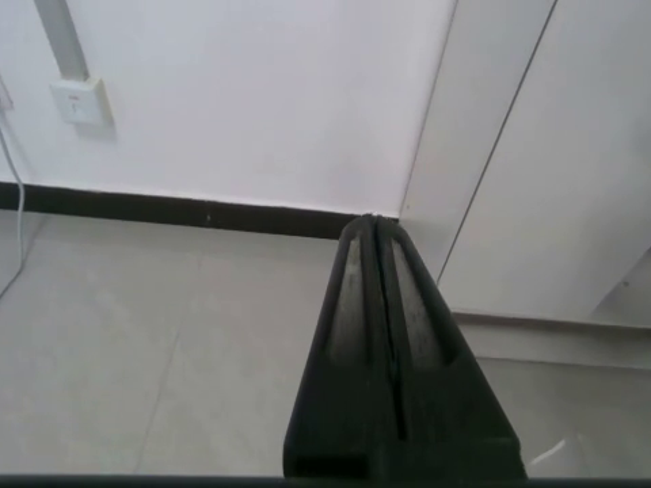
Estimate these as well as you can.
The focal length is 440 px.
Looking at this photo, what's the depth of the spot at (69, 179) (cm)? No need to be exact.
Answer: 71 cm from the camera.
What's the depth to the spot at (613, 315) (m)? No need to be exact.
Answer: It's 0.58 m away.
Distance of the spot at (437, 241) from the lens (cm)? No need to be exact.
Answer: About 52 cm from the camera.
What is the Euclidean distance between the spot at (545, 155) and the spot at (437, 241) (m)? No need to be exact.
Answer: Somewhere around 0.17 m.
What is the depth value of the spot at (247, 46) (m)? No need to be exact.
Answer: I'd say 0.56 m.
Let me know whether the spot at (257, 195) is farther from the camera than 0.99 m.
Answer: no
